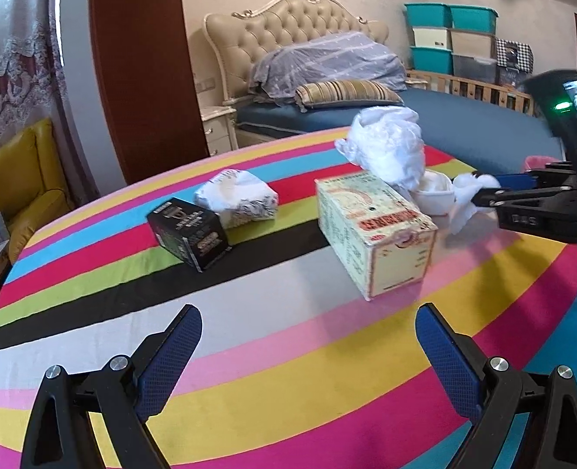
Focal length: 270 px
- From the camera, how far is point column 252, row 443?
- 110 mm
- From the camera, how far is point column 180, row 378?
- 147 mm
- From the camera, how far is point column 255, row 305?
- 190 mm
